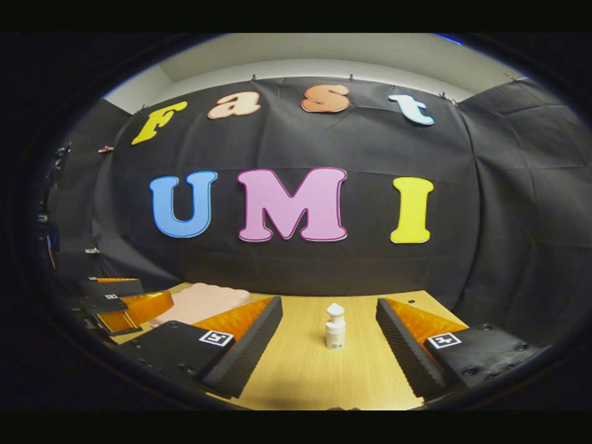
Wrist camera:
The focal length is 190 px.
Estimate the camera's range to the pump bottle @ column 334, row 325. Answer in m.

around 0.325 m

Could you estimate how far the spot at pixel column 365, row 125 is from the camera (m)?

around 0.531 m

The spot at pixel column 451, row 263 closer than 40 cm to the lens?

no

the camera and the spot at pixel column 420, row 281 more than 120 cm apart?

no

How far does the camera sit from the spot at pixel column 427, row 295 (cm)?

around 55.8 cm

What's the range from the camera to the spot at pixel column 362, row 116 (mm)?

around 526 mm

